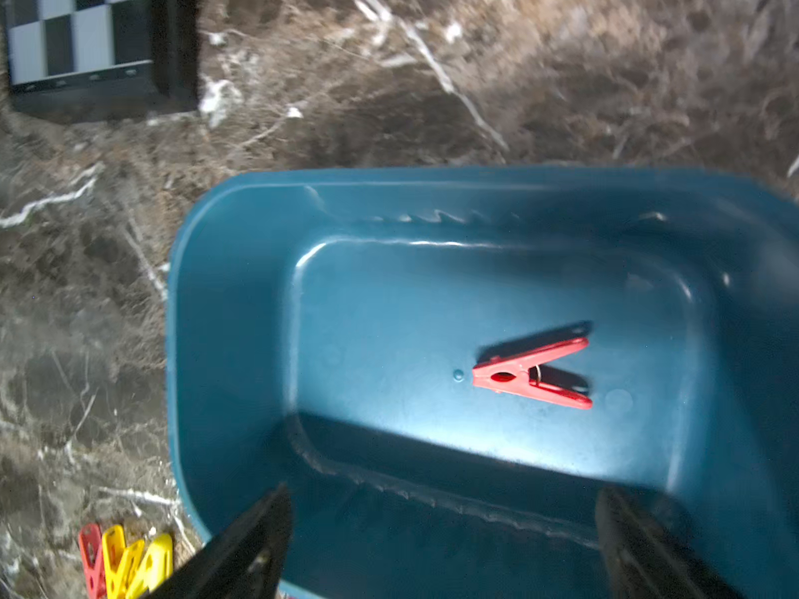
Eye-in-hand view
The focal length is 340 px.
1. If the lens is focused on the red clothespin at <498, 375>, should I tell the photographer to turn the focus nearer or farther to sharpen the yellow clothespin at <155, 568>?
farther
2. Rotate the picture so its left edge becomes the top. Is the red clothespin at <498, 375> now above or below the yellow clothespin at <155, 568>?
below
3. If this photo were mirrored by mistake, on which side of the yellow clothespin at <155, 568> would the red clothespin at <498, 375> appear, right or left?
left
